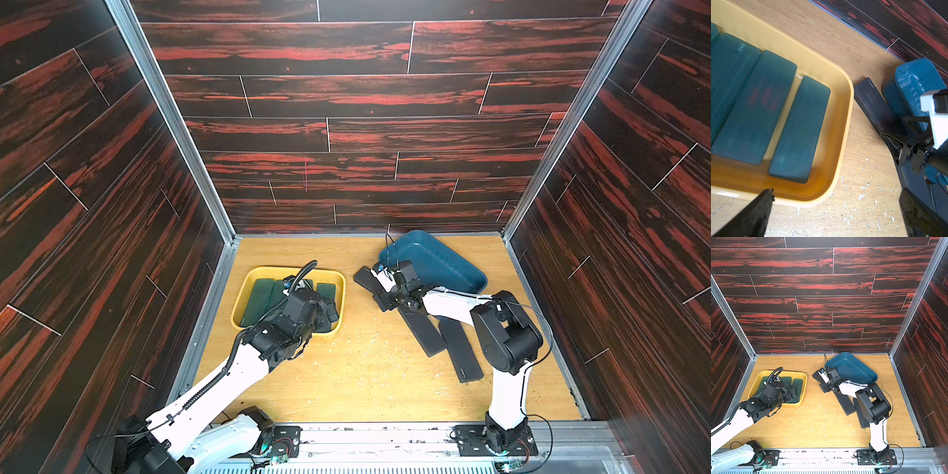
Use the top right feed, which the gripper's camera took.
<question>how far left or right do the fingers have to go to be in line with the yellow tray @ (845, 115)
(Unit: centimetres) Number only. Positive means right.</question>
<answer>+3</answer>
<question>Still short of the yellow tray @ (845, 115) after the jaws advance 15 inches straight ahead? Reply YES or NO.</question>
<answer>NO</answer>
